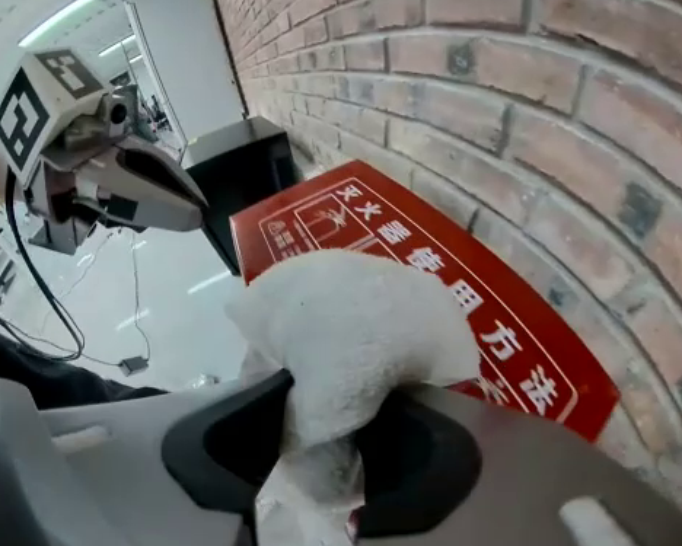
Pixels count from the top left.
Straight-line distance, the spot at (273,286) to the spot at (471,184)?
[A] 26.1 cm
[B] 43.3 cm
[A] 26.1 cm
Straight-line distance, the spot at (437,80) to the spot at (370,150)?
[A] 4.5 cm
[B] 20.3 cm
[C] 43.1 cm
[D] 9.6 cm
[B] 20.3 cm
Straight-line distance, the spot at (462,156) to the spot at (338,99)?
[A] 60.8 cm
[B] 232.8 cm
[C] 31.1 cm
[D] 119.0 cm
[C] 31.1 cm
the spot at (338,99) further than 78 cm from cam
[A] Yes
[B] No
[B] No
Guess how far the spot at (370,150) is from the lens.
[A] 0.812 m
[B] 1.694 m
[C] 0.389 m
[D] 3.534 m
[C] 0.389 m
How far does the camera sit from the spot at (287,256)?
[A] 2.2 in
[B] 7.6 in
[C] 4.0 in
[B] 7.6 in
